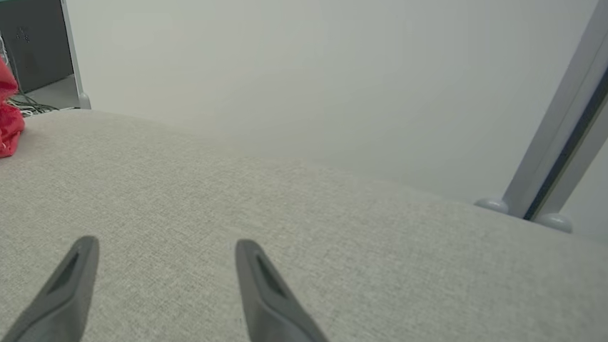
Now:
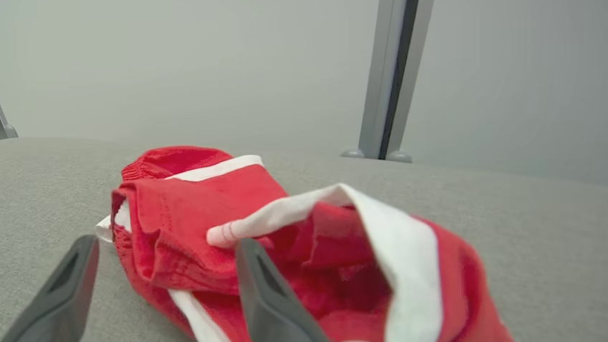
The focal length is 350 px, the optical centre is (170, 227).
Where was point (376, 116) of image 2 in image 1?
[535, 165]
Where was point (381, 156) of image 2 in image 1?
[528, 214]
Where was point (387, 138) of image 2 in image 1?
[544, 195]
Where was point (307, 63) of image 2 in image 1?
[461, 81]
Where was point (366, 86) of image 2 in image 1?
[533, 125]
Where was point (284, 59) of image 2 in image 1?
[430, 71]
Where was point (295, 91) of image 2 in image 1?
[434, 113]
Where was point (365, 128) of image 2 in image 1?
[515, 177]
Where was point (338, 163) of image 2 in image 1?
[529, 234]
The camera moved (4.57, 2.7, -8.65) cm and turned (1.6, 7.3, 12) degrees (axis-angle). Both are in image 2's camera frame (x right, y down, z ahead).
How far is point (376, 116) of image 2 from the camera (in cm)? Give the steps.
Same point in image 1: (535, 165)
Lens distortion: too large to triangulate
Depth by eye ~ 56.9 cm
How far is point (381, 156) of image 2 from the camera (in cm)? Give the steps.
Same point in image 1: (528, 214)
Lens distortion: too large to triangulate
Depth by eye ~ 60.4 cm
